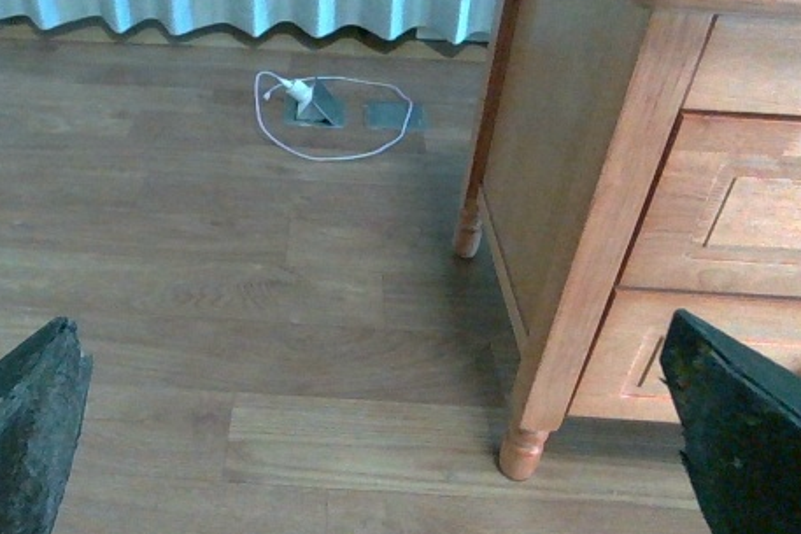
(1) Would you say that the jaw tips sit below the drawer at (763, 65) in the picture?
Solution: Yes.
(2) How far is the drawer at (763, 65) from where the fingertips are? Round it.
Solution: The straight-line distance between the gripper tips and the drawer at (763, 65) is 17 in.
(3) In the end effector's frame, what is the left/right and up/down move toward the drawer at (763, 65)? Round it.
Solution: To line the gripper up with the drawer at (763, 65) in its own frame, it should move 11 in right and 3 in down.
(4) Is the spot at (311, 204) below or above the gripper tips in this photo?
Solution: In the photo, the spot at (311, 204) is above the gripper tips.
